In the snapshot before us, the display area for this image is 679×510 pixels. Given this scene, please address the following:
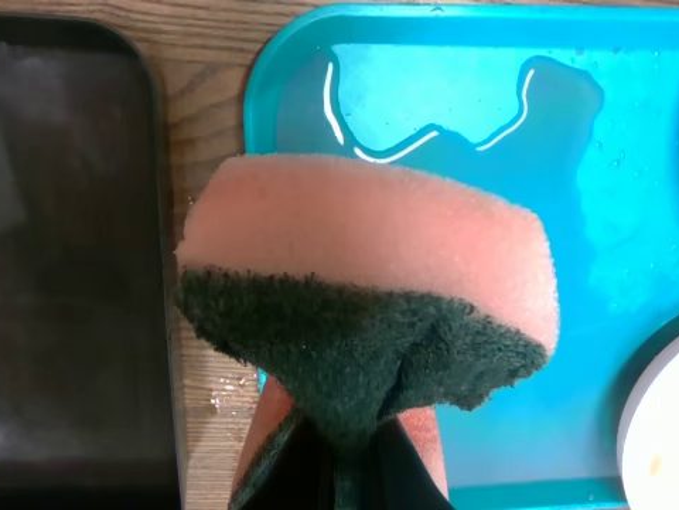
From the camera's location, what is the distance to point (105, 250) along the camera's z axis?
0.783 ft

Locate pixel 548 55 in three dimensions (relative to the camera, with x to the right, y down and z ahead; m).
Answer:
(0.102, -0.097, 0.222)

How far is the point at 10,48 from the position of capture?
0.205 meters

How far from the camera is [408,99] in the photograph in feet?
0.739

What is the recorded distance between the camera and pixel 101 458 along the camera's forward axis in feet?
0.917

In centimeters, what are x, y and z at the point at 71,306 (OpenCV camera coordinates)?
(-14.4, 2.8, 24.7)

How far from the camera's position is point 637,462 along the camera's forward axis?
299 millimetres

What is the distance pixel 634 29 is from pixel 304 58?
0.158m

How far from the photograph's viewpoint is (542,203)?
0.247 m

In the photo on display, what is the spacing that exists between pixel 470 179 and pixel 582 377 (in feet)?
0.498

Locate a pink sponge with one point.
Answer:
(367, 276)

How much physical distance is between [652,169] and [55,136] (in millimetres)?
306

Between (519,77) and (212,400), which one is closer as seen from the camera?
(519,77)

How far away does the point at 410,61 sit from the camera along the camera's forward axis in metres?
0.220

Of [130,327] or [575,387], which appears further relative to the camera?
[575,387]

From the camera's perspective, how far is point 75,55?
0.681ft

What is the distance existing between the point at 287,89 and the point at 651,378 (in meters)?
0.276

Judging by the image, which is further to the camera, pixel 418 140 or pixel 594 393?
pixel 594 393
